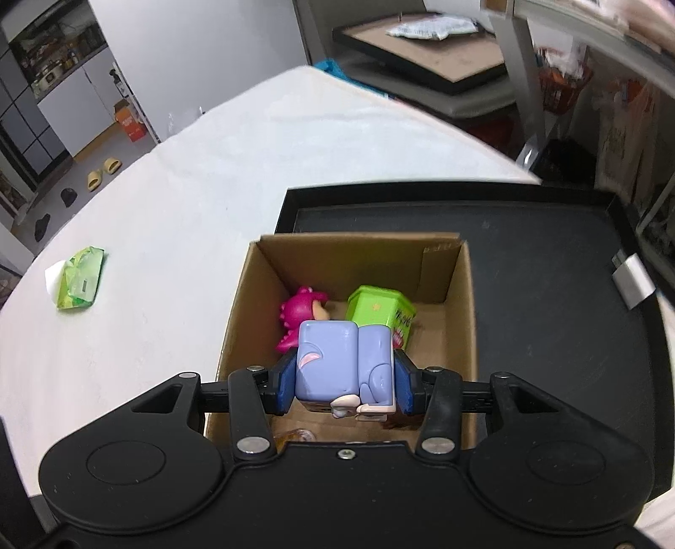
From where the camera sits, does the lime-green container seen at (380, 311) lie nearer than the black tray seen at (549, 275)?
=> Yes
